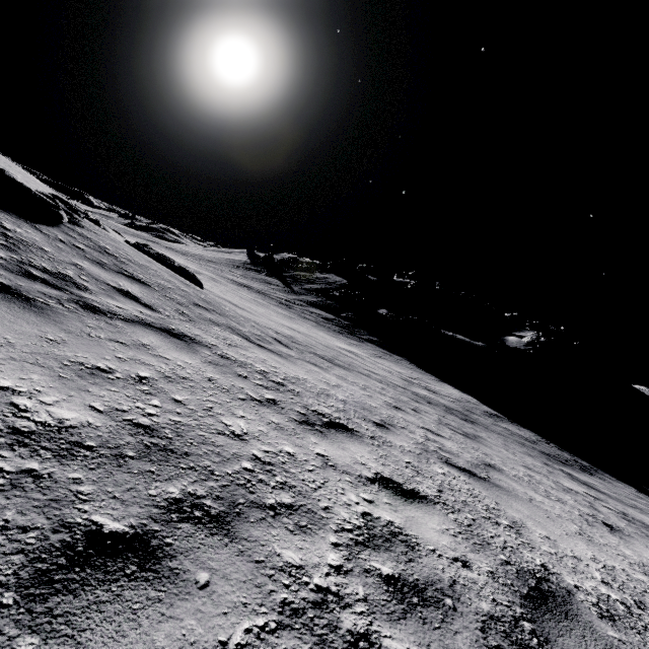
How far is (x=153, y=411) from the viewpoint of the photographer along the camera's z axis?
206 cm

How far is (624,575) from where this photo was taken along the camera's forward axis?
350cm

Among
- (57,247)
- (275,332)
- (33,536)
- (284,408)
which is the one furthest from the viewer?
(275,332)

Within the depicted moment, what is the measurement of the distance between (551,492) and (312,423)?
19.4 ft

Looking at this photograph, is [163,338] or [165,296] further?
[165,296]

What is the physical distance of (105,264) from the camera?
515 centimetres

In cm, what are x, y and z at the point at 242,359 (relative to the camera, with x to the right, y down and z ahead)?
(-112, 48, 445)

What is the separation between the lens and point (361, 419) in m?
4.63

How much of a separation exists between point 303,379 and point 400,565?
3.49 meters

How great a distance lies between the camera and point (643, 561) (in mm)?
4516

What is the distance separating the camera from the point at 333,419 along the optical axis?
3.91 metres

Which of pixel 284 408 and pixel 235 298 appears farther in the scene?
pixel 235 298

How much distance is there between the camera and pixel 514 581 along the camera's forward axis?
2246mm

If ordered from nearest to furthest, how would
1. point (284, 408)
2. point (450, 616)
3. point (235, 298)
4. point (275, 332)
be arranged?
point (450, 616) < point (284, 408) < point (275, 332) < point (235, 298)

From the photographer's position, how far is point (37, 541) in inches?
40.5

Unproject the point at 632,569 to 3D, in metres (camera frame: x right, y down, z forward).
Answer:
(3.67, 2.92, 3.87)

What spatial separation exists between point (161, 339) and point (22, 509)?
2.56 meters

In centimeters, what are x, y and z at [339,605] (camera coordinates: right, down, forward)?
(6, 118, 136)

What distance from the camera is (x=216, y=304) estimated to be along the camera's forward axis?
761 centimetres

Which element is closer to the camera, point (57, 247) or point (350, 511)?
point (350, 511)

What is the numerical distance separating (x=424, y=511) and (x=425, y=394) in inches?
526

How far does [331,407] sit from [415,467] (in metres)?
1.29

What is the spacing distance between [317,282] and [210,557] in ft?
157
